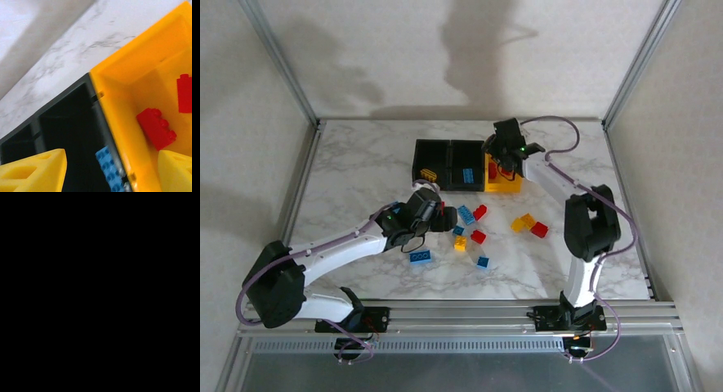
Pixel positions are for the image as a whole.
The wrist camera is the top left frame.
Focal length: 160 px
What's the along-axis gap between the gripper tips and the yellow bin at (143,64)? Reply in plain English. -> The approach-axis offset between the TCP and the yellow bin at (143,64) is 13.1 cm.
Are you pointing at the yellow bin at (143,64) closely enough that the miss is under 2 cm? Reply YES or NO. -> NO
